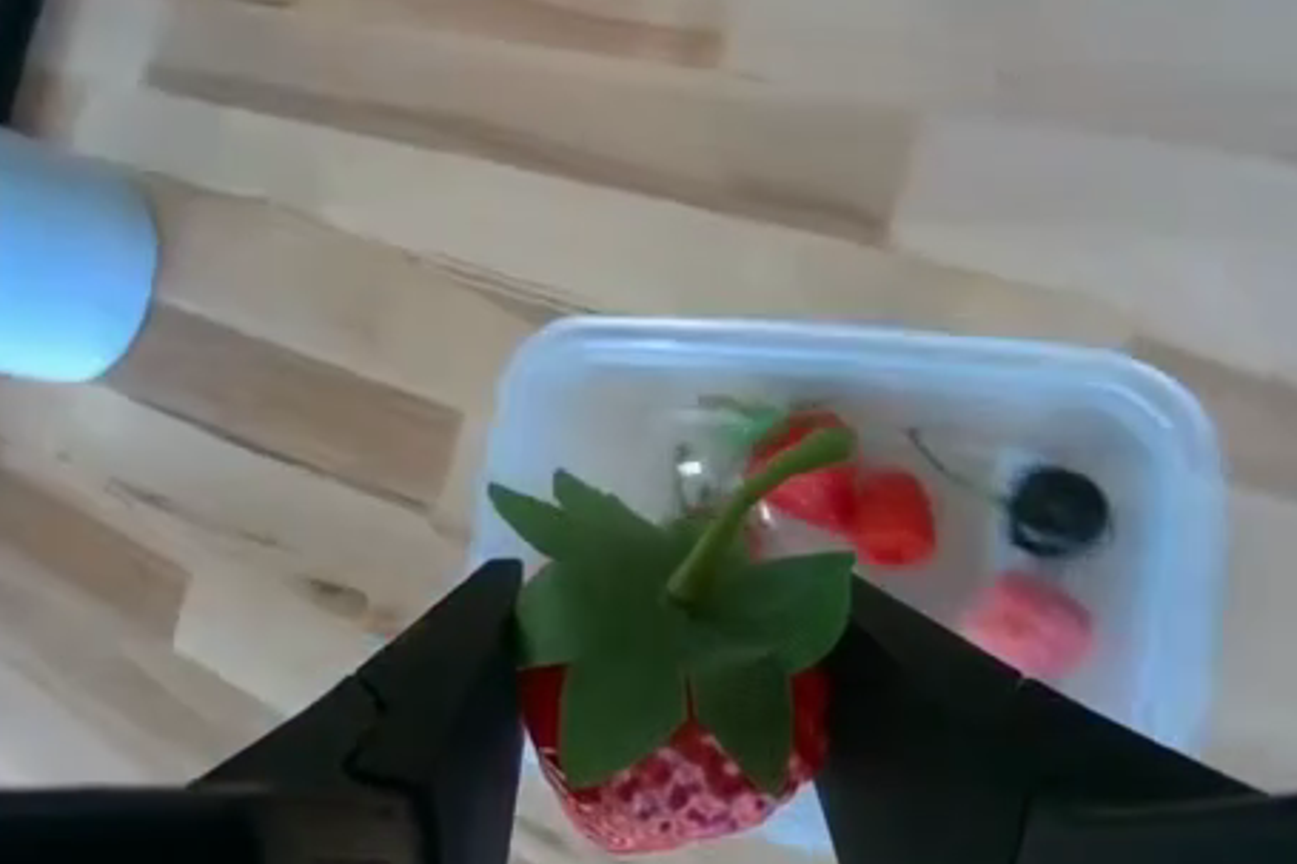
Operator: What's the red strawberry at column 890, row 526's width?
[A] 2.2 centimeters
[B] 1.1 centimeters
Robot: A
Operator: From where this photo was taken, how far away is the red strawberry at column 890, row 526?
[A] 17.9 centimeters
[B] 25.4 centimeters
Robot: B
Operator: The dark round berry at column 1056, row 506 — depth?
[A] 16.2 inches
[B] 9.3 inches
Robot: B
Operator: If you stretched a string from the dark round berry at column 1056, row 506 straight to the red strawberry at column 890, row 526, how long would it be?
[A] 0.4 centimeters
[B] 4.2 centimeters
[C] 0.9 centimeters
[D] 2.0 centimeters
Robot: B
